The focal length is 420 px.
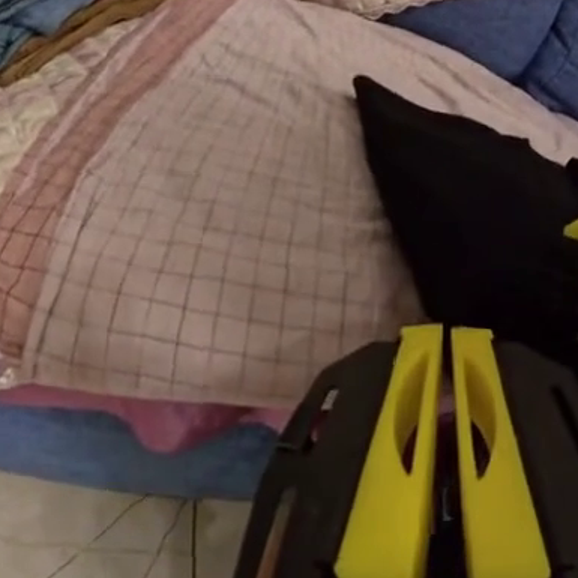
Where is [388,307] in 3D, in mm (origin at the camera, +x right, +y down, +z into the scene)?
(87, 15, 369)

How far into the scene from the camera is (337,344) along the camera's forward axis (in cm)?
35.1

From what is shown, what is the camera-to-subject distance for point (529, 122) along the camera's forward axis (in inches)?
33.51

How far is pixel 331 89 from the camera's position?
62.7 centimetres

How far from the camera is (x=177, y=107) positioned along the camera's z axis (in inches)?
19.69

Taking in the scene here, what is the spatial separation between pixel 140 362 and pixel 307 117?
37.7 cm

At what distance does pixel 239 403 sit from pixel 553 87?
4.048 feet

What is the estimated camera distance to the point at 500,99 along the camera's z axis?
2.913ft

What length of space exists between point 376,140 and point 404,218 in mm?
135

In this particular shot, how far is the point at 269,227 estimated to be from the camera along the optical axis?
15.77 inches

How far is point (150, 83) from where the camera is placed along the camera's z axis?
1.738 ft

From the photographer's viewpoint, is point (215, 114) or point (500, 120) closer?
point (215, 114)

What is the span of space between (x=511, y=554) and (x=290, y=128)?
523mm

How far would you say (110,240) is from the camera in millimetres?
362

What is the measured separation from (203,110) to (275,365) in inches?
13.13

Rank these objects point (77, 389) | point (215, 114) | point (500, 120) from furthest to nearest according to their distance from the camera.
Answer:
point (500, 120), point (215, 114), point (77, 389)

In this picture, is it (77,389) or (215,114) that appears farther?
(215,114)

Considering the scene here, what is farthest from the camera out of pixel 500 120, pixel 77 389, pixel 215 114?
pixel 500 120

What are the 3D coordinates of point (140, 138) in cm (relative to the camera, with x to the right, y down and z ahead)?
(-16.6, -15.6, 44.5)

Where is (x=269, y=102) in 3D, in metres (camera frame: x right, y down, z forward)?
(-0.038, -0.243, 0.550)

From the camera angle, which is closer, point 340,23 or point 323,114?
point 323,114

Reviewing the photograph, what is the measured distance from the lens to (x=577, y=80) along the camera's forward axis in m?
0.952

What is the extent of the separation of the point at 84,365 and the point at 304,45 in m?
0.687
